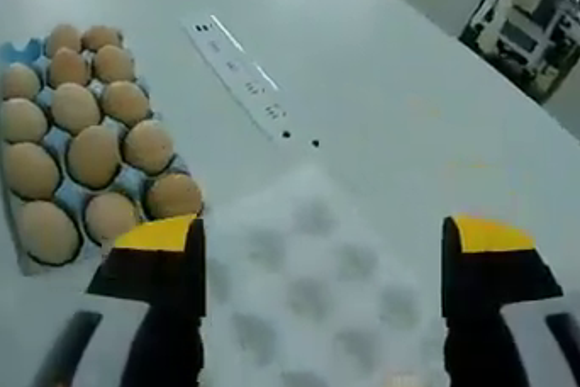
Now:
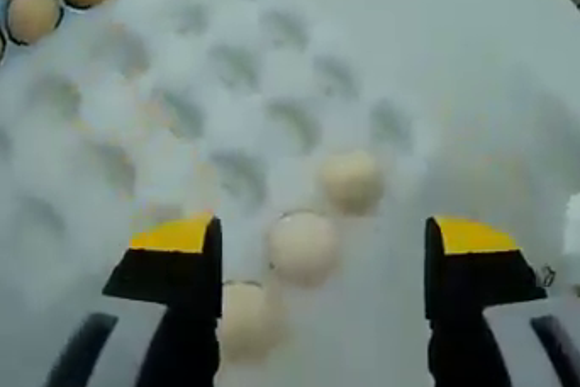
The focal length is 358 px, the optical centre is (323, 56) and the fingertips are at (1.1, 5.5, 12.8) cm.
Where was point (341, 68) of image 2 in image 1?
[403, 300]
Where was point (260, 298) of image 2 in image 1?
out of view
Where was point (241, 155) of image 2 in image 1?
[309, 376]
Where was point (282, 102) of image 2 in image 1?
[348, 332]
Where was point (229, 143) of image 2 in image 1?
[299, 367]
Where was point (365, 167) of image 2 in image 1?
[417, 386]
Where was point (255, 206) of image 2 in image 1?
out of view
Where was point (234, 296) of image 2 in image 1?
out of view
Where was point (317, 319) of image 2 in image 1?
out of view
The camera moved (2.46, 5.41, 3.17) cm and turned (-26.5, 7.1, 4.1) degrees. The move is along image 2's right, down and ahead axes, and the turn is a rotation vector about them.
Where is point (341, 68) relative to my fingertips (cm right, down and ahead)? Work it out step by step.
Same point in image 1: (403, 300)
Lens distortion: too large to triangulate
Depth by eye ≈ 25.8 cm
Right of the camera = (x - centre x) * depth / focal length = (341 - 323) * 25.8 / 358 = 1.3 cm
Down from the camera = (y - centre y) * depth / focal length = (68 - 56) * 25.8 / 358 = 0.9 cm
Offset = (right, down, depth) - fingertips = (1.3, 0.9, 25.8) - (1.1, 5.5, 12.8) = (0.2, -4.6, 13.0) cm
Between the fingers? no
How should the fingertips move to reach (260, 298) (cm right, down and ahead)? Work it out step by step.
Same point in image 1: out of view, so can't triangulate
Depth by eye ≈ 14.7 cm
Right of the camera ≈ -3.1 cm
Down from the camera ≈ 12.1 cm
Offset = (right, down, depth) - fingertips = (-3.1, 12.1, 14.7) - (1.1, 5.5, 12.8) = (-4.2, 6.6, 1.9) cm
Between the fingers? no
